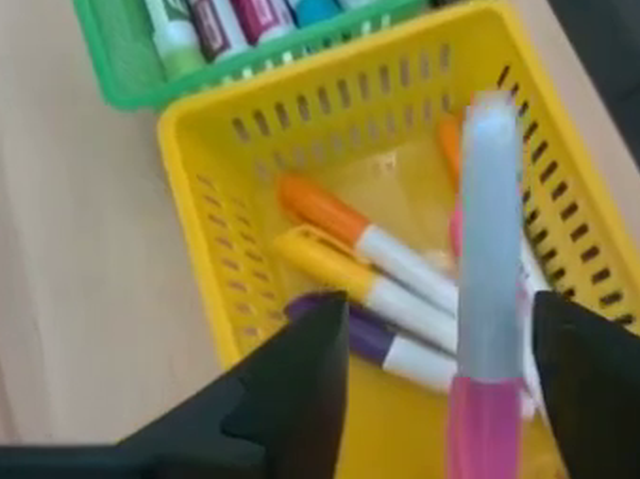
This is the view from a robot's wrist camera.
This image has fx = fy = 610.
(1) What is the depth value of the spot at pixel (272, 225)?
Solution: 22.7cm
(2) What is the depth value of the spot at pixel (608, 55)?
Solution: 60.3cm
(3) What is the depth value of the spot at pixel (469, 14)?
Solution: 18.2cm
(4) What is the depth value of the yellow bin at (229, 223)?
Solution: 19.6cm
